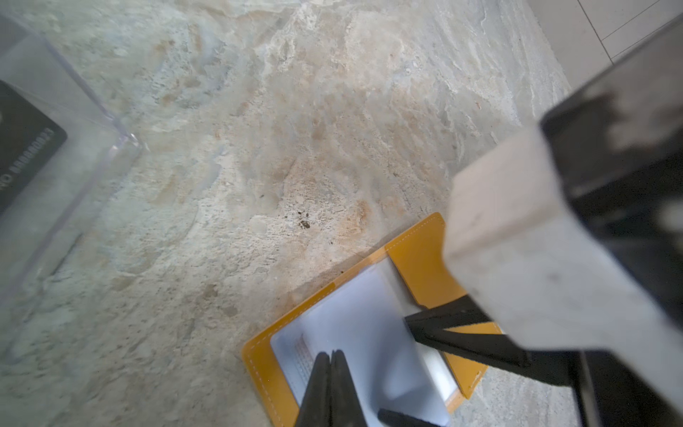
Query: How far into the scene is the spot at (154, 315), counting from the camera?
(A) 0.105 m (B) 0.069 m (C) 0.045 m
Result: (A)
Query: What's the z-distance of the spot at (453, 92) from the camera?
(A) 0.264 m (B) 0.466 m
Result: (A)
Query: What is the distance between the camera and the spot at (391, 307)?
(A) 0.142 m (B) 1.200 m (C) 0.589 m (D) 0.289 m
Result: (A)
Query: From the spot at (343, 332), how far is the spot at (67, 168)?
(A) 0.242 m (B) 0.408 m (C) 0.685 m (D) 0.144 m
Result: (D)
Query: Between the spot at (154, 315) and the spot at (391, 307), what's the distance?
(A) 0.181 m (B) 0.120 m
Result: (B)
